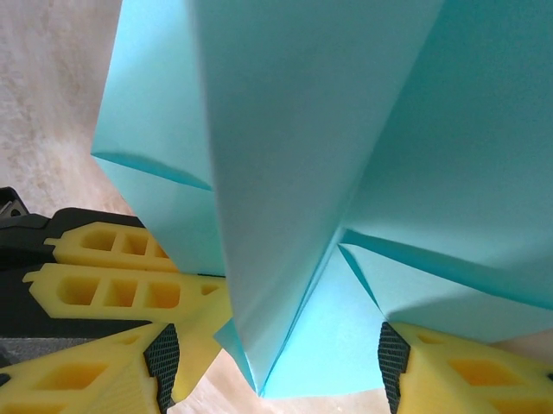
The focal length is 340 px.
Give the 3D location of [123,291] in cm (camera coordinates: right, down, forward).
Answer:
(-4.6, 2.4, 10.3)

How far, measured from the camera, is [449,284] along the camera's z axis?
81 millimetres

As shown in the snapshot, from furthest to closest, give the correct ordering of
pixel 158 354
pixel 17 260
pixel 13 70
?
1. pixel 13 70
2. pixel 17 260
3. pixel 158 354

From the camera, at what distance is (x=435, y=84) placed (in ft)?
0.23

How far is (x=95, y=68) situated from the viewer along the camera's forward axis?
174 mm

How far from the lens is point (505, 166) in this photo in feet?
0.22

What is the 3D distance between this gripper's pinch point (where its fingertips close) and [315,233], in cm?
3.1

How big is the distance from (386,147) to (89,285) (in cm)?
9.2

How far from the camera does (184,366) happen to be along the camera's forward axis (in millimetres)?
101

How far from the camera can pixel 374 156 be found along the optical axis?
0.08m

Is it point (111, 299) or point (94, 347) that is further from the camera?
point (111, 299)

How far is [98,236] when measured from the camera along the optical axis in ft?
0.39

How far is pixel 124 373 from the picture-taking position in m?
0.07

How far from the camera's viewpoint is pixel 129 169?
3.89 inches

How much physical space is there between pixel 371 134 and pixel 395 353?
53 millimetres

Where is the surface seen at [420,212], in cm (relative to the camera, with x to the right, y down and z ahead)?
(3.4, 0.0, 8.1)

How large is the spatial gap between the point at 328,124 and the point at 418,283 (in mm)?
46

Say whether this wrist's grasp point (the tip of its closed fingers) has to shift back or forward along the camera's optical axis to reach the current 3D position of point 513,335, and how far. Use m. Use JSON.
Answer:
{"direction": "back", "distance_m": 0.018}

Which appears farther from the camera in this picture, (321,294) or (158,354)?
(321,294)

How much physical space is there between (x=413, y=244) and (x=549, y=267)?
1.07 inches

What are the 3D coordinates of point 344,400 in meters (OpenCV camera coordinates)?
(0.025, 0.070, 0.123)

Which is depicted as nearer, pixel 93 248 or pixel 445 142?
pixel 445 142

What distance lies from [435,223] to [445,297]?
0.74 inches

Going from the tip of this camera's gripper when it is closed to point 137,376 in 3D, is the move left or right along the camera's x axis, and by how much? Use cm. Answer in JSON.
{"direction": "left", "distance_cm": 3.0}

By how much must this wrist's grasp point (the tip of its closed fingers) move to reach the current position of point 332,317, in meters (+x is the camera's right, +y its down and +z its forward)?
(0.017, 0.000, 0.017)

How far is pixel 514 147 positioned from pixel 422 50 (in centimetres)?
2.6

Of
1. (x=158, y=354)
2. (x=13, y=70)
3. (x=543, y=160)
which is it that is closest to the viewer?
(x=543, y=160)
